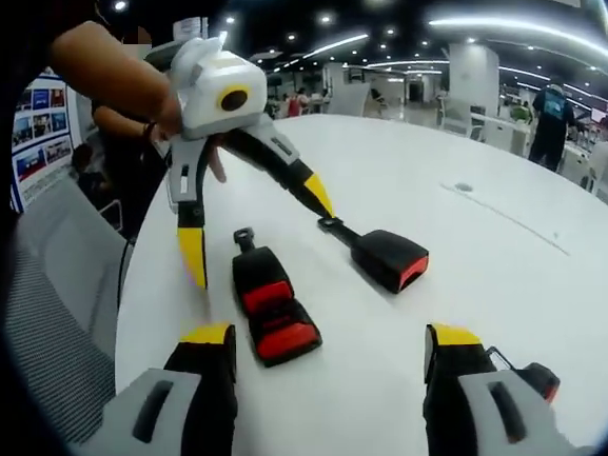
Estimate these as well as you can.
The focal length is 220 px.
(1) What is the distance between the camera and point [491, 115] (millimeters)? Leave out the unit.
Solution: 2617
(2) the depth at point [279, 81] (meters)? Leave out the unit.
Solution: 5.329
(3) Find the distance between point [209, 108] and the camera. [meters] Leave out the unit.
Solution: 0.136
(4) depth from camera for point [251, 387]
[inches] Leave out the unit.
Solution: 5.4
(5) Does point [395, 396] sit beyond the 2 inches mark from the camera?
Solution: Yes.
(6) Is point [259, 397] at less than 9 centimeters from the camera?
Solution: No.
